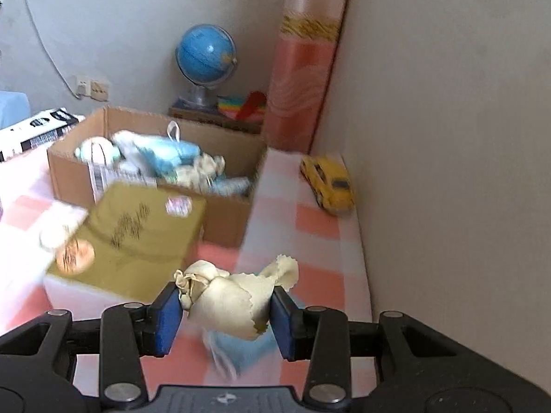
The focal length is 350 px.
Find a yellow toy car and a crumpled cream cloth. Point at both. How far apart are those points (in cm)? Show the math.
Yellow toy car: pixel (328, 183), depth ≈ 43.2 cm
Crumpled cream cloth: pixel (233, 297), depth ≈ 12.5 cm
Offset across the image ≈ 14.6 cm
Depth offset = 43.2 − 12.5 = 30.7 cm
Distance = √(offset across the image² + depth offset²) = √(14.6² + 30.7²) = 34.0 cm
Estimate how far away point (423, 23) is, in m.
0.293
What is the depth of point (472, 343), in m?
0.156
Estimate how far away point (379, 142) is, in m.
0.410
